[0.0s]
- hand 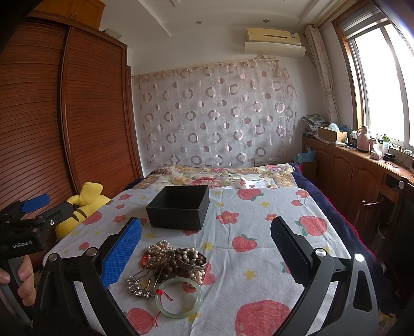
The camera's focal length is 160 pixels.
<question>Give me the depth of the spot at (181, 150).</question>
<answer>Estimated at 2.31 m.</answer>
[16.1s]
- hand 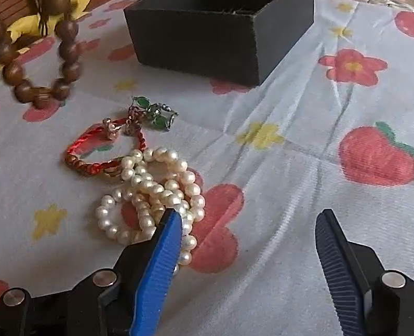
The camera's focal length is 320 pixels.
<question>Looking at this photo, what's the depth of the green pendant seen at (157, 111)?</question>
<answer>Around 0.22 m.</answer>
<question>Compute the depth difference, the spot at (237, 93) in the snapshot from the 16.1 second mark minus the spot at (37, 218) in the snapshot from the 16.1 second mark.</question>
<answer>It's 0.05 m deeper.</answer>
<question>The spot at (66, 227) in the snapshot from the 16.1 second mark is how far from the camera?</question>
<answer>The camera is 0.17 m from the spot at (66, 227) in the snapshot from the 16.1 second mark.</answer>
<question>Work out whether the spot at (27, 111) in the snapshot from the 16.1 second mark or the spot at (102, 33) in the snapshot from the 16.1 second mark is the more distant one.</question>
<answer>The spot at (102, 33) in the snapshot from the 16.1 second mark is further away.</answer>
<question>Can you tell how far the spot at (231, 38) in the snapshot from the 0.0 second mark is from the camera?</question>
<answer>It's about 1.64 m away.</answer>
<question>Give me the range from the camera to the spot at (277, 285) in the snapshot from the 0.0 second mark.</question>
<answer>Maybe 0.18 m.</answer>
